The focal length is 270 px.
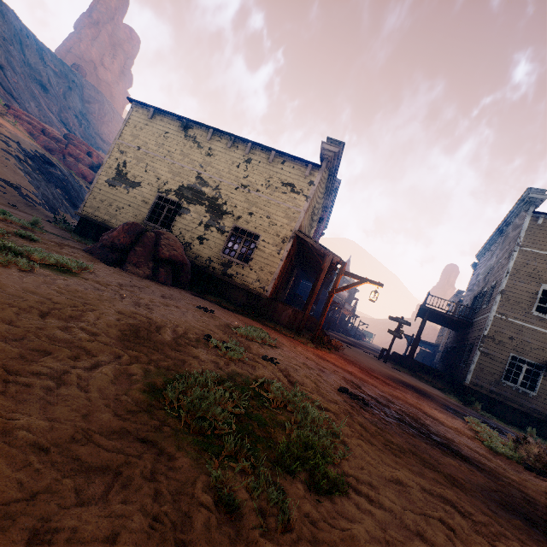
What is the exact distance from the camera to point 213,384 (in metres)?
2.81

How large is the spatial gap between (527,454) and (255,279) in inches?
369

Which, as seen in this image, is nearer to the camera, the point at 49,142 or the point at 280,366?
the point at 280,366

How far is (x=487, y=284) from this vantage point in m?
18.7

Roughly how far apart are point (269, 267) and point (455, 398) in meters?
11.5

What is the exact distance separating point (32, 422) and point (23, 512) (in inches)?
21.8

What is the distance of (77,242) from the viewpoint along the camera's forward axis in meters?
10.6

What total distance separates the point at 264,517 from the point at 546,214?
20393mm

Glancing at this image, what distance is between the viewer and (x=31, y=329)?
2.48 m

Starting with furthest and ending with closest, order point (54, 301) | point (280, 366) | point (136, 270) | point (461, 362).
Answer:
point (461, 362)
point (136, 270)
point (280, 366)
point (54, 301)

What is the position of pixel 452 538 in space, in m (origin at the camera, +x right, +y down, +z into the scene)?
(1.34, 1.98, 2.05)

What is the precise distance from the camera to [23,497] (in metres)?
1.08

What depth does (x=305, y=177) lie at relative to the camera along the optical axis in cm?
1216

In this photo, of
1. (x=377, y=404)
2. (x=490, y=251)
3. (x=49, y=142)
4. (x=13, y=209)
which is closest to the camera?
(x=377, y=404)

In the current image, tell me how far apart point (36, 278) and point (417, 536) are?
17.1ft

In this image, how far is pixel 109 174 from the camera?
13242 mm

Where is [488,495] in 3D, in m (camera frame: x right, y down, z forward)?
(2.56, 2.64, 3.26)

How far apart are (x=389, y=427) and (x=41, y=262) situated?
6625 mm

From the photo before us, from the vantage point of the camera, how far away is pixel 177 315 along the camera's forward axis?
5625 millimetres

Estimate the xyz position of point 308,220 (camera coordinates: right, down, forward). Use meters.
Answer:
(1.84, -2.83, 14.51)

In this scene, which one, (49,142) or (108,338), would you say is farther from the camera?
(49,142)

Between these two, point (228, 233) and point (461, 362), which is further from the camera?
point (461, 362)

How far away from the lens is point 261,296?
38.1ft
